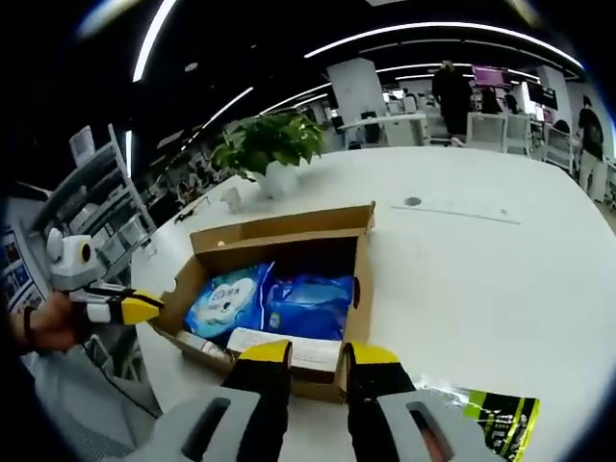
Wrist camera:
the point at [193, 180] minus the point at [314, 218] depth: 4.49 m
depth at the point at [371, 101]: 4.13 m
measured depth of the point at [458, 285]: 0.21 m
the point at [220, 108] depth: 4.18 m
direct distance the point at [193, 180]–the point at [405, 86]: 6.75 m
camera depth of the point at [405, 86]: 4.10 m
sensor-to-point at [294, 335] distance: 0.19 m
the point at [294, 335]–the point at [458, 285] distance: 0.21 m
